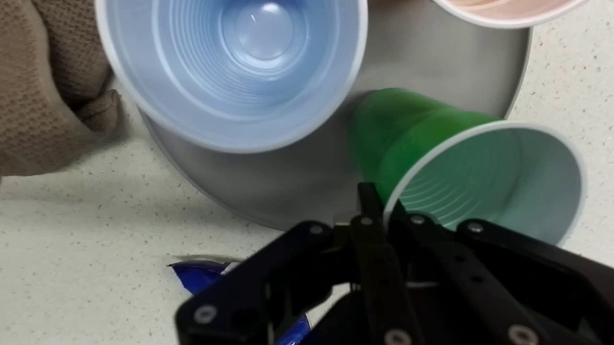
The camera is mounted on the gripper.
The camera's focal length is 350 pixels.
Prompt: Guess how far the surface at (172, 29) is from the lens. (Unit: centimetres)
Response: Estimated at 16.0 cm.

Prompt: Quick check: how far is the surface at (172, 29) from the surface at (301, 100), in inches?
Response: approx 2.6 in

